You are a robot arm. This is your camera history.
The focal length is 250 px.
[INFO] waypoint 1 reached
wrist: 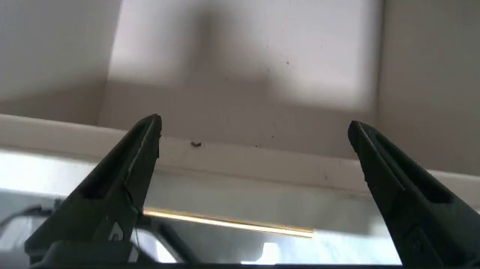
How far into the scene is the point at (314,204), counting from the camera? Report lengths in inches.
4.7 in

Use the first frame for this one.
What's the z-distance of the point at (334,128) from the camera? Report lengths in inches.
11.2 in

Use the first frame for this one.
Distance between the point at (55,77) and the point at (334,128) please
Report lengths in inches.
11.0 in

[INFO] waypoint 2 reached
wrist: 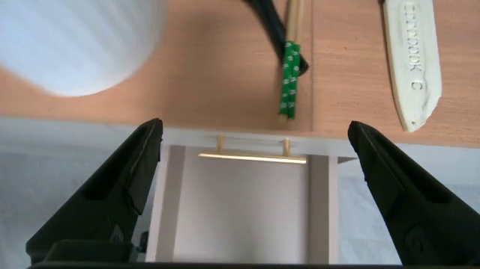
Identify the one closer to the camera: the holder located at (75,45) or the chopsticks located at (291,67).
The holder

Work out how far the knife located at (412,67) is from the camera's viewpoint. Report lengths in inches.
9.4 in

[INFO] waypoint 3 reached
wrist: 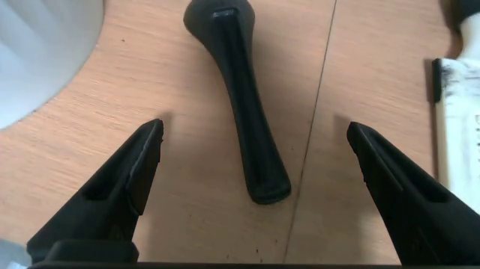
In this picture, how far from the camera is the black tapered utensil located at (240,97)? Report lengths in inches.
5.5 in

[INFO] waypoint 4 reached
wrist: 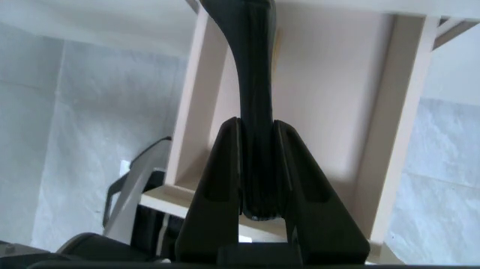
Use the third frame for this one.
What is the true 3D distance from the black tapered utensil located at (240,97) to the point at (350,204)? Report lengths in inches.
3.4 in

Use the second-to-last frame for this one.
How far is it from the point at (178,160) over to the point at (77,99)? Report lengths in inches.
3.0 in

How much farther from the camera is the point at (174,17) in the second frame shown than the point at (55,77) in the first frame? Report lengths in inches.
2.4 in

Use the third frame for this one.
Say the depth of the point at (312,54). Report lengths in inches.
6.3 in

